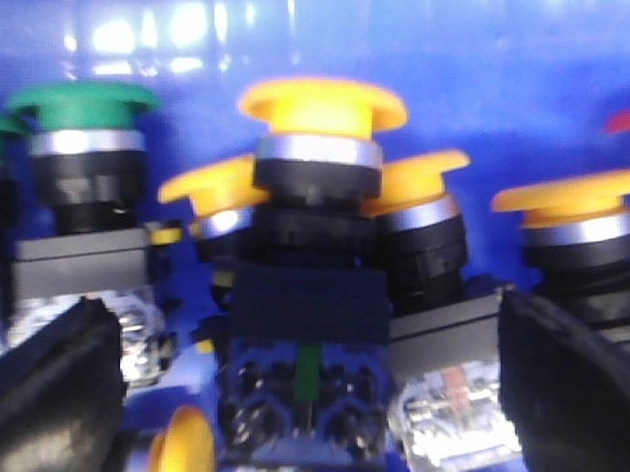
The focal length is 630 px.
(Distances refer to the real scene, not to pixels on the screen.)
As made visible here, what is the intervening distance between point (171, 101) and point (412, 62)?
0.074 meters

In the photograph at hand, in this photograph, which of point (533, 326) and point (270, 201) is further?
point (270, 201)

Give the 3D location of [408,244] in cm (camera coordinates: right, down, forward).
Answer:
(2.3, 0.2, 15.9)

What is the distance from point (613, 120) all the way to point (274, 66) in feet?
0.316

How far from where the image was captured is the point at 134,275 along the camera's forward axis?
0.158 meters

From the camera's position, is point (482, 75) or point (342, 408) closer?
point (342, 408)

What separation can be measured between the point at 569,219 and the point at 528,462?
0.243 ft

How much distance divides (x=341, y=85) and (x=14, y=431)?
3.42 inches

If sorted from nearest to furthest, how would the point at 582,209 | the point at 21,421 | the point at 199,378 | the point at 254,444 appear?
the point at 21,421, the point at 254,444, the point at 582,209, the point at 199,378

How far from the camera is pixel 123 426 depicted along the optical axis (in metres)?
0.185

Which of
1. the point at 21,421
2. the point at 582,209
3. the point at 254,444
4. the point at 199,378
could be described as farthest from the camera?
the point at 199,378

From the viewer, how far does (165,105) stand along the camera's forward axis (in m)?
0.188

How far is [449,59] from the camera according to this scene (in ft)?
0.623

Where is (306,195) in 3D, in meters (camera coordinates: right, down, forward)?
(-0.002, -0.009, 0.135)

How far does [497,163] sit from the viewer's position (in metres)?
0.188

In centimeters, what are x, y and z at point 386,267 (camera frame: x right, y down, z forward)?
(1.8, 0.8, 16.2)

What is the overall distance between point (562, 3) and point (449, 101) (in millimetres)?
45

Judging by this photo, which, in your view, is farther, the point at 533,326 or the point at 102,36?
the point at 102,36

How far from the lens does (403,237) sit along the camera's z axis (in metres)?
0.159

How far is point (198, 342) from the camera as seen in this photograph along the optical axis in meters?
0.163

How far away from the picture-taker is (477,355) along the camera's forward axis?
0.161 m

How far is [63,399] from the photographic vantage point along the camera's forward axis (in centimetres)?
9.2

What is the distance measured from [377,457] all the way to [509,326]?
0.137 feet
